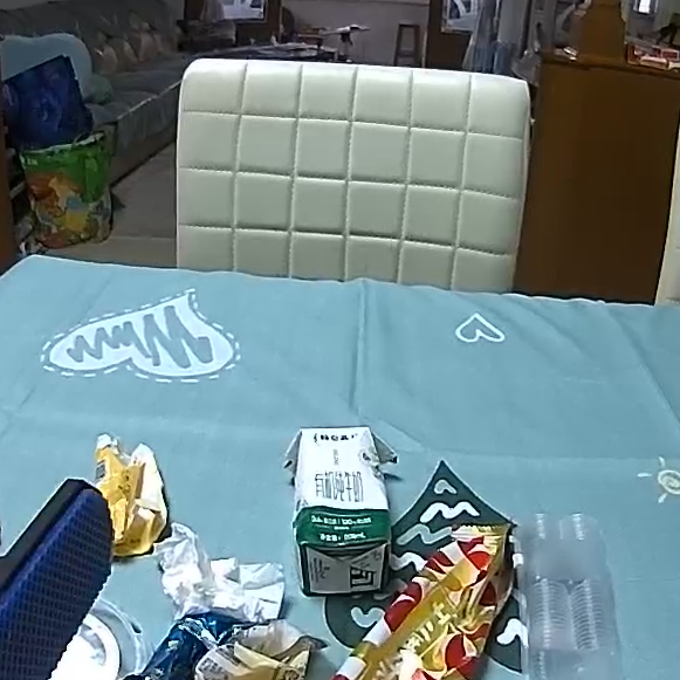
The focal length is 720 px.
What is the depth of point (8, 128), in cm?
239.8
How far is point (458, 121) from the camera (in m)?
0.758
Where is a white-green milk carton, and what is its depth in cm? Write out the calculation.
Location: (342, 520)
Endpoints: (294, 511), (387, 511)
Size in the image = 387 - 294 = 93 px
Real size: about 4.9 cm
Depth = focal length * real size / size in the image = 720 * 4.9 / 93 = 37.9 cm
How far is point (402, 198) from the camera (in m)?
0.784
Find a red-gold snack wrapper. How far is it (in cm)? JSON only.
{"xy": [420, 652], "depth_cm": 30.3}
